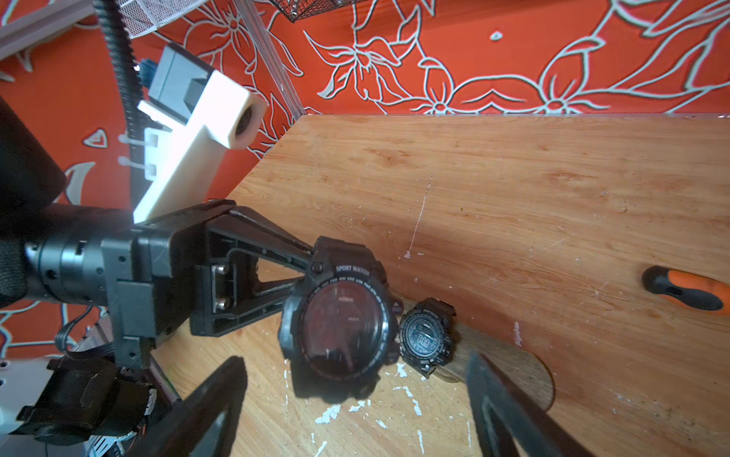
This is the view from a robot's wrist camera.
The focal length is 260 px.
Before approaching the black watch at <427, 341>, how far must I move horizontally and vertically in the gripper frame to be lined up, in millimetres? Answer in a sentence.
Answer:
The in-plane displacement from the gripper axis to the black watch at <427, 341> amounts to 66 mm right and 117 mm down.
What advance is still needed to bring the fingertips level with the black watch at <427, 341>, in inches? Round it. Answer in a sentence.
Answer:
The gripper's remaining advance to be level with the black watch at <427, 341> is 4 in.
